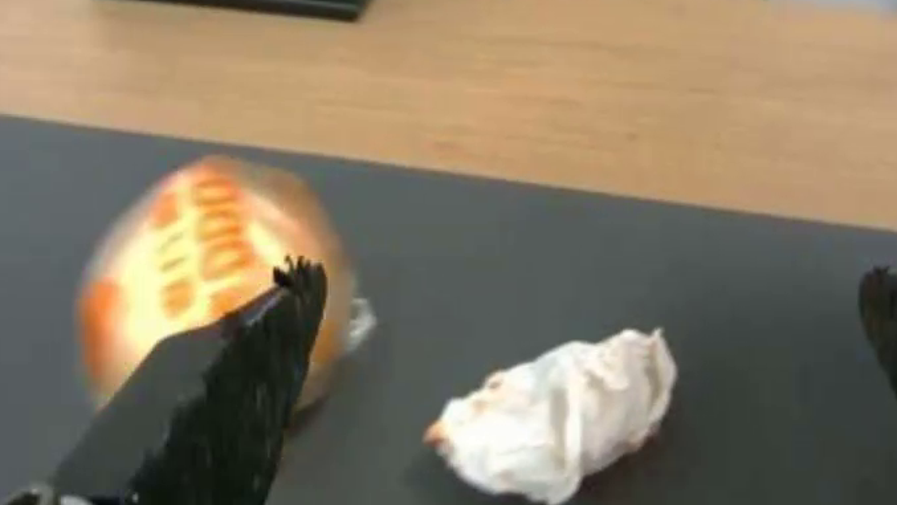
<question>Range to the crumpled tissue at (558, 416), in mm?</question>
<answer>It's roughly 196 millimetres from the lens.</answer>
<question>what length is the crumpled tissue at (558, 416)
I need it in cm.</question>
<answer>I'd put the crumpled tissue at (558, 416) at 8 centimetres.</answer>
